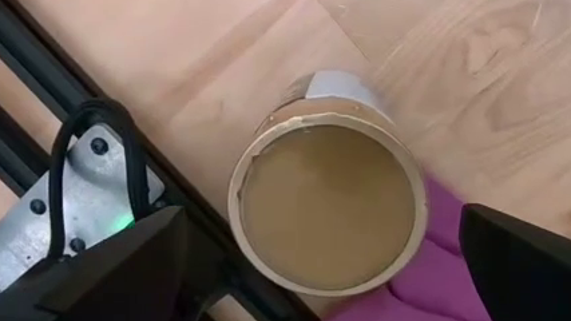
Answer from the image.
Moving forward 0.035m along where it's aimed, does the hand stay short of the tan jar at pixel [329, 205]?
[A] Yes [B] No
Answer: [B]
